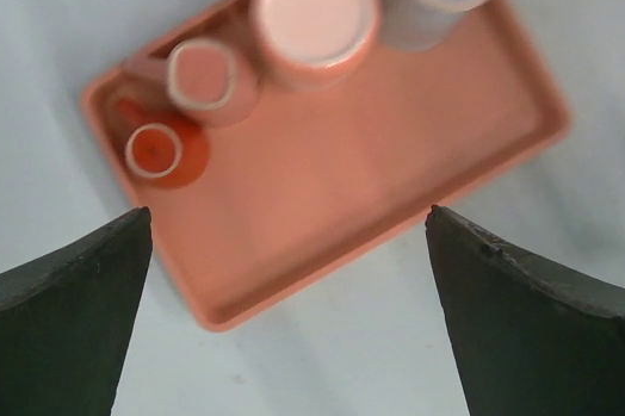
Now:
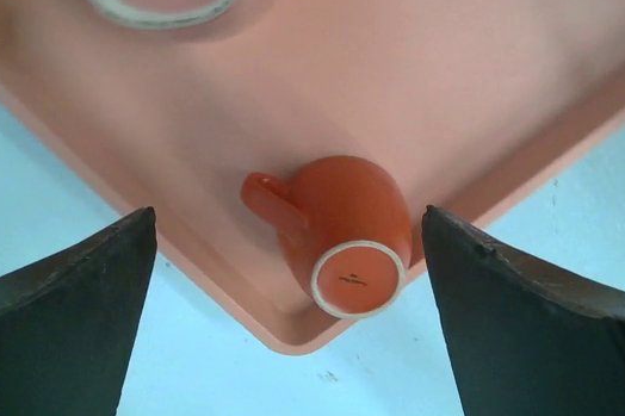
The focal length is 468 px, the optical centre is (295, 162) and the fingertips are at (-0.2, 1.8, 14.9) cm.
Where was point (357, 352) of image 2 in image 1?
[259, 361]
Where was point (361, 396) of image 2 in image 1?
[258, 401]
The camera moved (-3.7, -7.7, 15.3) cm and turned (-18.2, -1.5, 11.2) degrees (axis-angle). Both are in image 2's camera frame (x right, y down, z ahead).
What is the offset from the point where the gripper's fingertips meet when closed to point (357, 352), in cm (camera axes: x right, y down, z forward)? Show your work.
Match in image 1: (259, 361)
Lens distortion: small
Corrected for the turn = (259, 361) rotated by (18.2, 1.5, -11.2) degrees = (296, 204)
Disparity in y = 204 - 352 = -148 px
Pixels from centre = 204 - 162 = 42 px
Depth = (focal length * move down - pixels from centre * move ahead) / disparity = (468 * (-7.7) - 42 * 15.3) / (-148) = (-3603.6 - 642.6) / (-148) = -4246.2 / (-148) = 28.7 cm
Right of the camera = (x - centre x) * depth / focal length = (357 - 295) * 28.7 / 468 = 3.8 cm
Down from the camera = (y - centre y) * depth / focal length = (352 - 162) * 28.7 / 468 = 11.7 cm
From the fingertips = (right, down, depth) - fingertips = (3.8, 11.7, 28.7) - (-0.2, 1.8, 14.9) = (4.0, 9.9, 13.8) cm
Between the fingers? no
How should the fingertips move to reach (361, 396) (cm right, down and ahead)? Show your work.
Match in image 1: (258, 401)
Lens distortion: small
Corrected for the turn = (258, 401) rotated by (18.2, 1.5, -11.2) degrees = (302, 237)
Disparity in y = 237 - 396 = -159 px
Pixels from centre = 237 - 162 = 75 px
Depth = (focal length * move down - pixels from centre * move ahead) / disparity = (468 * (-7.7) - 75 * 15.3) / (-159) = (-3603.6 - 1147.5) / (-159) = -4751.1 / (-159) = 29.9 cm
Right of the camera: about 4.3 cm
Down from the camera: about 15.1 cm
From the fingertips = (right, down, depth) - fingertips = (4.3, 15.1, 29.9) - (-0.2, 1.8, 14.9) = (4.5, 13.3, 15.0) cm
Between the fingers? no
